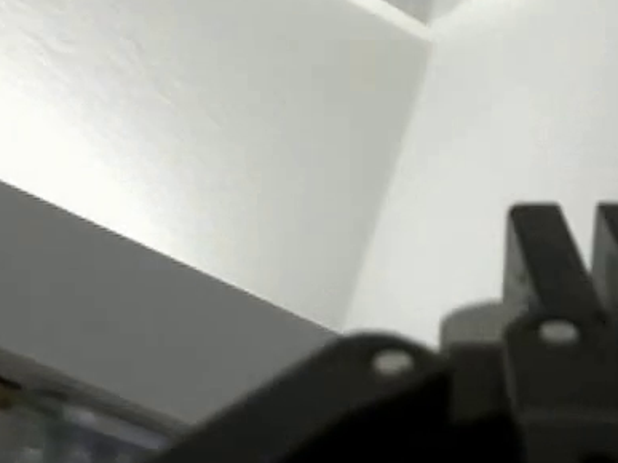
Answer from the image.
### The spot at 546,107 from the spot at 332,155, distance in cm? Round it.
21 centimetres.

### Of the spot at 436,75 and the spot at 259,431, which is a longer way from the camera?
The spot at 436,75.

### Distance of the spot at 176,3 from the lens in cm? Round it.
84 centimetres.

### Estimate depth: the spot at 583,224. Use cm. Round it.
62 centimetres.

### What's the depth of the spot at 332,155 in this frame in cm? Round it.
88 centimetres.

